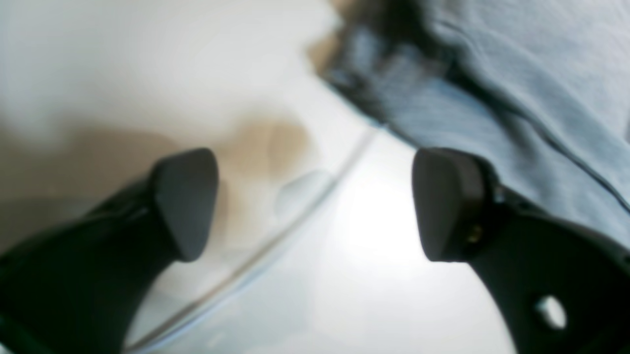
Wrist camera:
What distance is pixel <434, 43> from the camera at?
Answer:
17.1 centimetres
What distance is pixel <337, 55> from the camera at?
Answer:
16.5 centimetres
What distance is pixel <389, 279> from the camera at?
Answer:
17.0 centimetres
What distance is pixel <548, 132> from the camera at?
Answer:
16.9 centimetres
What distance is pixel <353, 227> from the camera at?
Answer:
16.5 centimetres
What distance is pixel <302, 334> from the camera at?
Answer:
15.2 centimetres
